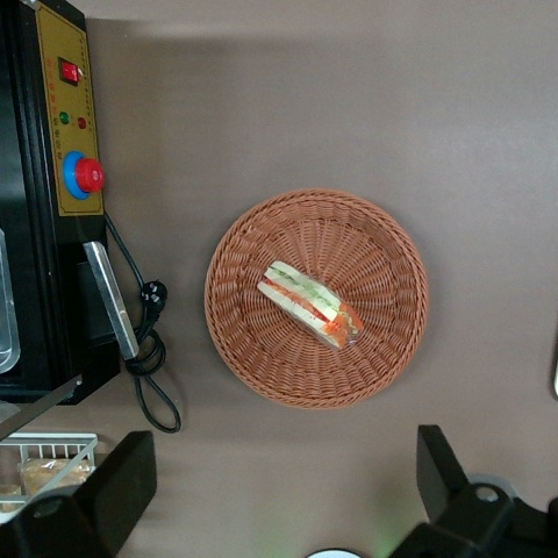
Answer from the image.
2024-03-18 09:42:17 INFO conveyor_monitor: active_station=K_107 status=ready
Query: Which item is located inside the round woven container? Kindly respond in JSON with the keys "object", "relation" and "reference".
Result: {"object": "wrapped sandwich", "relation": "in", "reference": "woven basket"}
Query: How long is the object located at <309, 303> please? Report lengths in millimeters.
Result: 148 millimeters
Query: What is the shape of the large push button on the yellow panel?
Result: Round
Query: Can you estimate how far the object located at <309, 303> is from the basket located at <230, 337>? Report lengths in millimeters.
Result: 142 millimeters
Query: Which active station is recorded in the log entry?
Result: K_107
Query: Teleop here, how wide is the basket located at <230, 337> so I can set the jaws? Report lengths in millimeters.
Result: 292 millimeters
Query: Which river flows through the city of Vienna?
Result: The Danube
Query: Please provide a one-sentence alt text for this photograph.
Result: A wrapped sandwich rests in a woven basket on a grey surface, beside a black appliance and its coiled cable.
